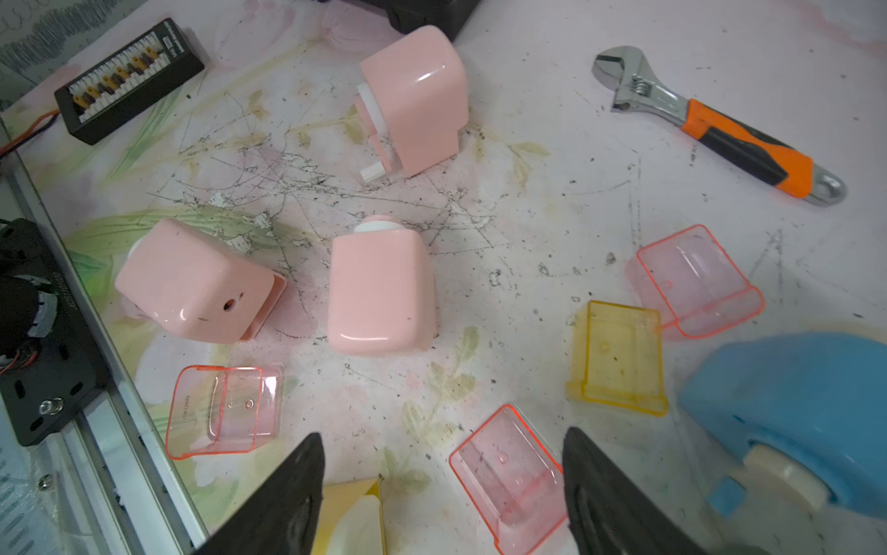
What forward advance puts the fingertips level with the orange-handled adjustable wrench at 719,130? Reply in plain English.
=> Around 20.0 cm forward.
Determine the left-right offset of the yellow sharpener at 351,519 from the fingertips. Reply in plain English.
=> Roughly 4.4 cm left.
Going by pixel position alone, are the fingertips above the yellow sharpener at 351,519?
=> Yes.
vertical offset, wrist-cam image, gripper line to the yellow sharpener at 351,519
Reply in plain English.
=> Offset is 8.3 cm down.
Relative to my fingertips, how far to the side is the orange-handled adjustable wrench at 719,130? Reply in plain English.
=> Just about 21.6 cm right.
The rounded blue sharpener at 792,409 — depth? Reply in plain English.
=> Roughly 13.8 cm from the viewpoint.
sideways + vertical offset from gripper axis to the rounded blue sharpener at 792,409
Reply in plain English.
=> The gripper should go 15.6 cm right and 2.5 cm down.
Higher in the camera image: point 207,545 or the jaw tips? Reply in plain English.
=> In the camera image, the jaw tips appear higher than point 207,545.
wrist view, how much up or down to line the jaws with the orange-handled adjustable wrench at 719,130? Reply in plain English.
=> You need 7.2 cm up.
